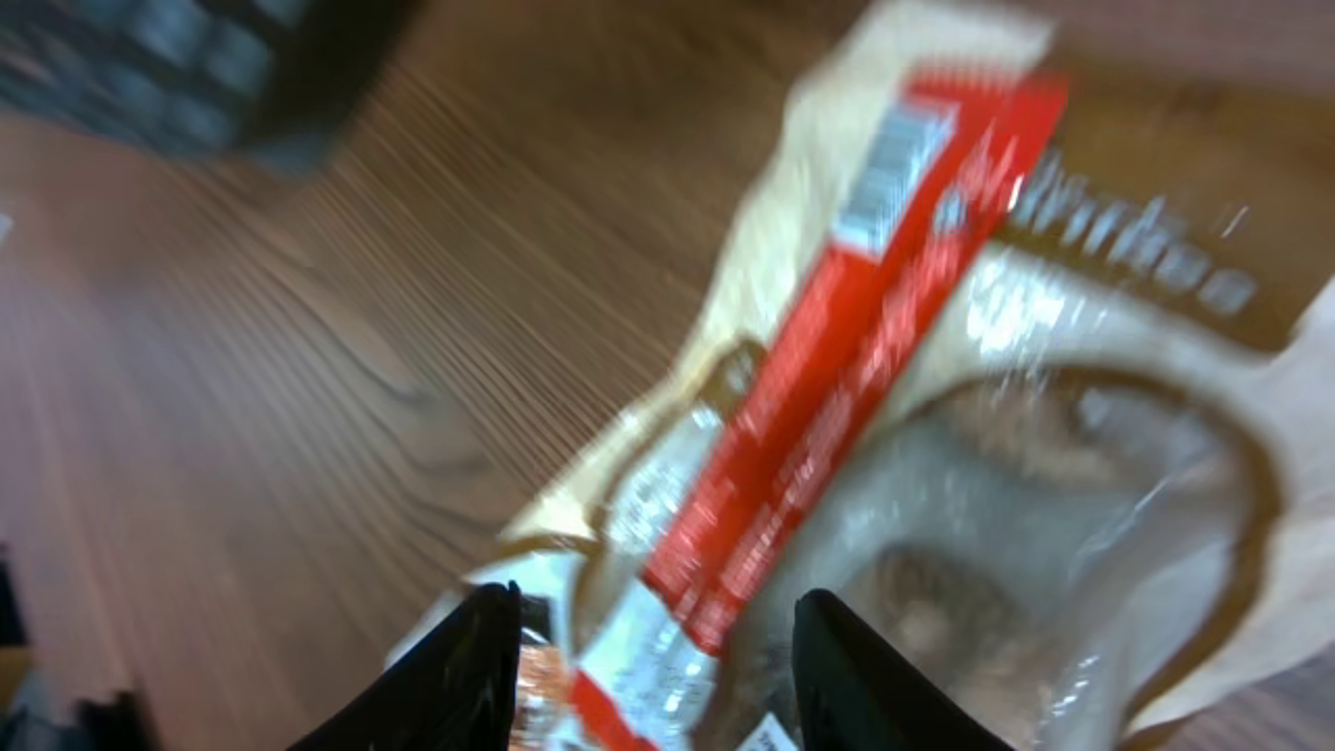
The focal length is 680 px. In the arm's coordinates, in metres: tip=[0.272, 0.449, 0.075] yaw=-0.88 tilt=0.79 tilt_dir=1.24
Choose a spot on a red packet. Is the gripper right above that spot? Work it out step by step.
Red packet: at (966, 126)
Going straight down, the gripper lands at: (783, 590)
Error right in the image ≈ 0.045 m
Error up in the image ≈ 0.090 m
Image right, in the arm's axes = (cos(yaw), sin(yaw)) = (cos(-0.88), sin(-0.88)) = (0.637, -0.771)
Image up, in the arm's axes = (-sin(yaw), cos(yaw)) = (0.771, 0.637)
Move = error right × image right + error up × image up = 0.045 × (0.637, -0.771) + 0.090 × (0.771, 0.637) = (0.098, 0.023) m
Target = tip + move = (0.272, 0.449) + (0.098, 0.023) = (0.370, 0.472) m
Length of the move = √(0.098² + 0.023²) = 0.101 m
Lined up (within 0.02 m)? 0.101 ≥ 0.02, so no
